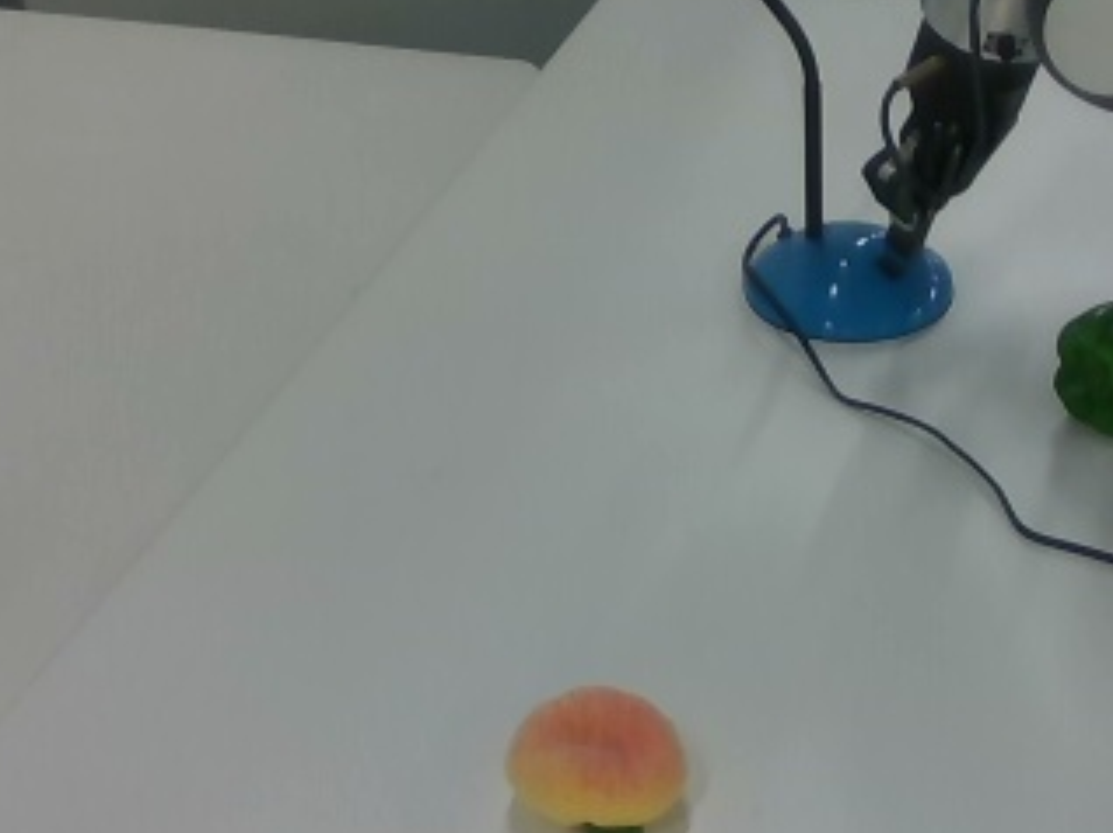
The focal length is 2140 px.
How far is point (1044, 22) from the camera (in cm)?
108.5
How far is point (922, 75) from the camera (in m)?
1.254
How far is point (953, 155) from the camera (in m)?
1.291
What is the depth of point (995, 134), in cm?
134.1
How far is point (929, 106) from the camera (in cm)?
126.0
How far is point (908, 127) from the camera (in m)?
1.279
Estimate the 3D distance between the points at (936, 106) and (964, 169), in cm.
7.8
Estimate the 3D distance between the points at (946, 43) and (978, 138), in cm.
8.4
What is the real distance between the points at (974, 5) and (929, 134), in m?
0.098
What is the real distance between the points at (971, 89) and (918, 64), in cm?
3.7
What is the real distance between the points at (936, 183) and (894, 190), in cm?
4.5
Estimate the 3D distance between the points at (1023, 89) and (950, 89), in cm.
4.5
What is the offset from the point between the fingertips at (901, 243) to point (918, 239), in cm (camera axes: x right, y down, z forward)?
0.9, 0.0, -1.6
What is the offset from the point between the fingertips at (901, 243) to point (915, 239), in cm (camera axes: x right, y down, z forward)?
0.6, 0.1, -2.1
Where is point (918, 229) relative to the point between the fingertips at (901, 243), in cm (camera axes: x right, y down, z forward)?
0.7, -0.5, -2.7
